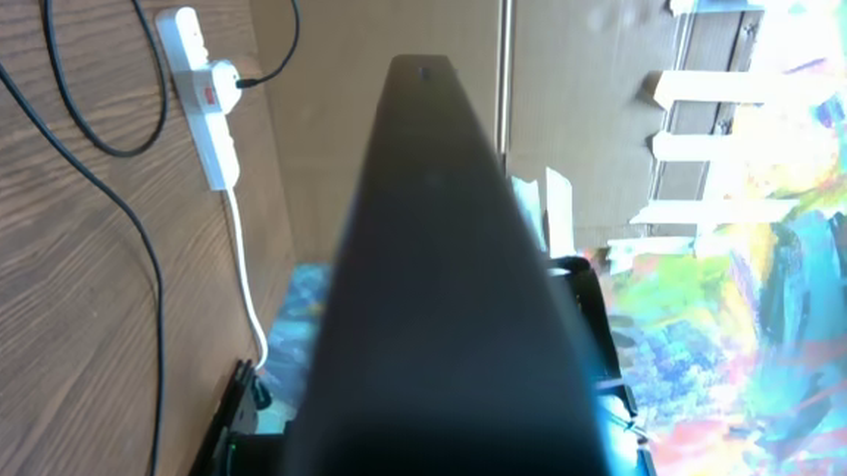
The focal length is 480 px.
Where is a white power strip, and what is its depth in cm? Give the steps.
Location: (205, 80)
Endpoints: (183, 104), (236, 86)
Size in pixels = sqrt((236 - 183)**2 + (104 - 86)**2) = 56 px
True size ~ 6.2 cm
Distance = focal length * true size / size in pixels = 480 * 6.2 / 56 = 53.1 cm
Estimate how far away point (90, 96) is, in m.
0.380
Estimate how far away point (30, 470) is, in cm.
29.8
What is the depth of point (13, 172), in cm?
29.8
